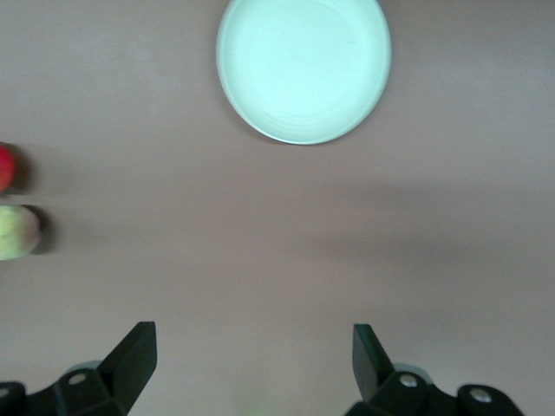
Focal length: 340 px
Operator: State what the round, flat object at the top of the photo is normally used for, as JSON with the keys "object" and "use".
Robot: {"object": "plate", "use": "holding or serving food"}
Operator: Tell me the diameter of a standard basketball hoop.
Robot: A standard basketball hoop is 18 inches (about 46 cm) in diameter.
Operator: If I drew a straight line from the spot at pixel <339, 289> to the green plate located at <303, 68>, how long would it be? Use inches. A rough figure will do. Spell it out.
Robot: fourteen inches
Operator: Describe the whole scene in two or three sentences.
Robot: A pale mint-coloured plate lies on a plain greyish surface, cut off by the top edge of the view. Two rounded objects, one red and one pale yellow-green with a pinkish tint, sit at the left edge. Two black gripper fingers reach in from the bottom.
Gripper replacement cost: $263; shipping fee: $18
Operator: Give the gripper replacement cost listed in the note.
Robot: $263
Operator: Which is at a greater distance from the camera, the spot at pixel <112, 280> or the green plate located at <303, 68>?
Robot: the spot at pixel <112, 280>
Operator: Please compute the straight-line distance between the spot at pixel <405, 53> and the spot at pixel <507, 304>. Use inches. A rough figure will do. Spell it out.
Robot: eighteen inches
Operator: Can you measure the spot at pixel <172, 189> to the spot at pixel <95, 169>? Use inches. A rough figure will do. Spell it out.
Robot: five inches
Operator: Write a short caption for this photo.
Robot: Gripper facing a tabletop
